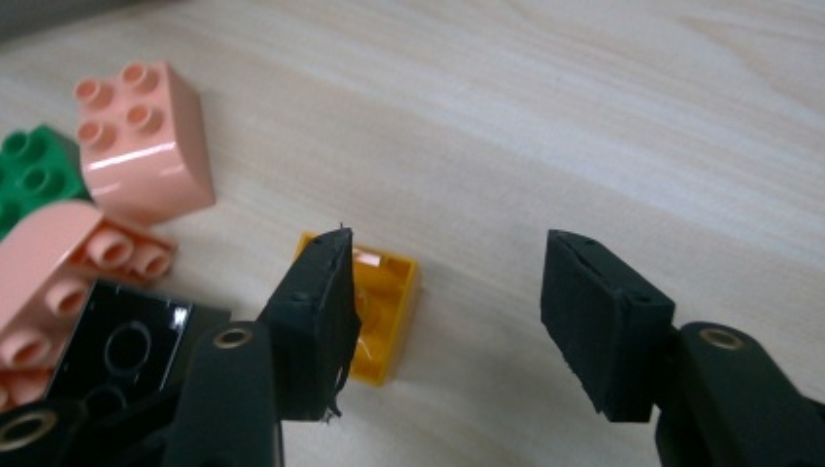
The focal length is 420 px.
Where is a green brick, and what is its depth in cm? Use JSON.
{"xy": [32, 179], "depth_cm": 12.9}
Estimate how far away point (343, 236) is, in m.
0.093
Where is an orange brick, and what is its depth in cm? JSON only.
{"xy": [384, 314], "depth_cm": 10.6}
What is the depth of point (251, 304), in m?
0.132
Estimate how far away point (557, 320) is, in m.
0.090
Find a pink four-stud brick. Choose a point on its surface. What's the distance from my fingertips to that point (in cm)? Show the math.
Where the fingertips would meet: at (445, 258), depth ≈ 11.2 cm
Pink four-stud brick: at (146, 143), depth ≈ 13.1 cm
Forward = object depth - fingertip depth = 13.1 - 11.2 = 1.9 cm
Right of the fingertips ≈ -9.1 cm
Down from the fingertips ≈ -3.5 cm
Straight-line distance = √(forward² + right² + down²) = √(1.9² + (-9.1)² + (-3.5)²) = 9.9 cm
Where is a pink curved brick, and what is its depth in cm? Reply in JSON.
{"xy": [43, 263], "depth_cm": 11.0}
